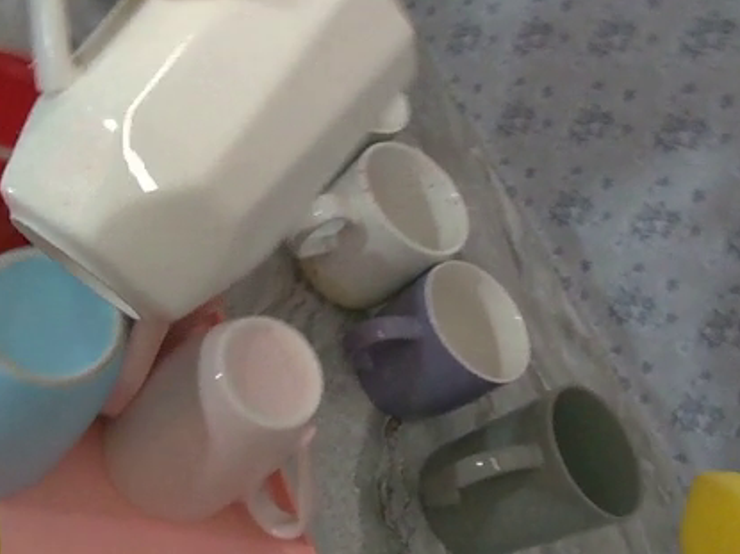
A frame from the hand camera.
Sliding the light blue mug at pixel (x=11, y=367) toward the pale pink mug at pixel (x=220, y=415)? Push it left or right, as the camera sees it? right
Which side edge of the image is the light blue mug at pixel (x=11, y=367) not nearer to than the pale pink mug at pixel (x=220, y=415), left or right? right
